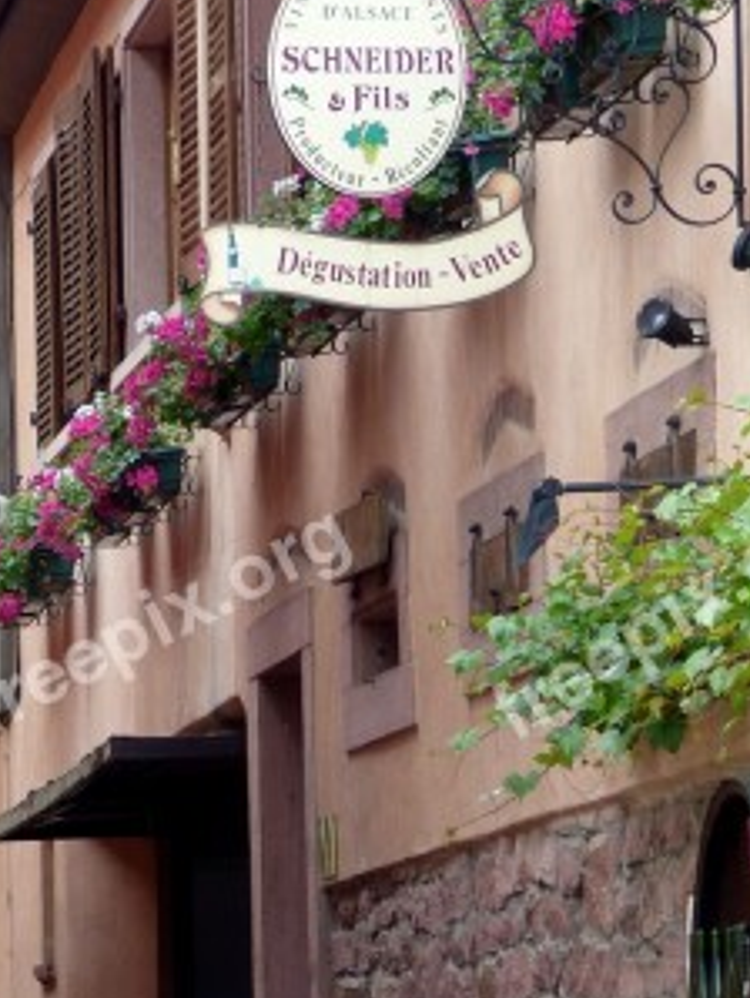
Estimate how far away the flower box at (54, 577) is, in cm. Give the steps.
Edges: (43, 546), (43, 607)
Actual span ≈ 25.8 cm
Span in pixels = 607 - 546 = 61 px
Focal length ≈ 3720 px
Distance from the camera = focal length · actual span / span in pixels = 3720 · 25.8 / 61 = 1573.4 cm
